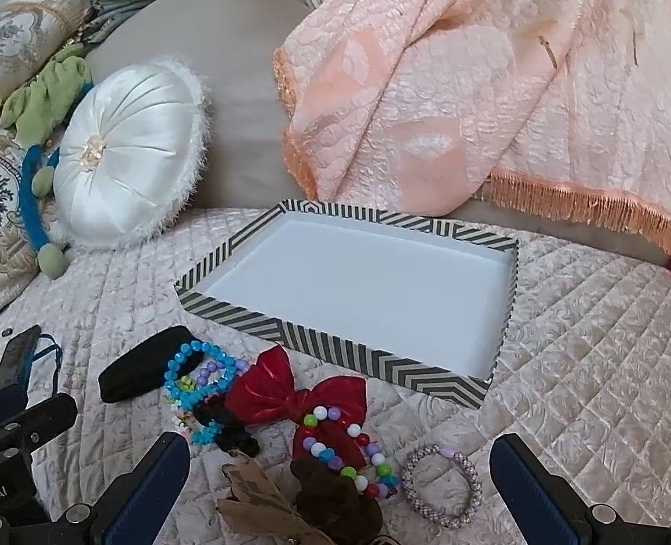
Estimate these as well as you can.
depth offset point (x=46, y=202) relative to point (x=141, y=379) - 30.5 cm.
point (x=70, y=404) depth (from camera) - 13.7 cm.
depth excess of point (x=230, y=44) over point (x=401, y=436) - 30.0 cm.
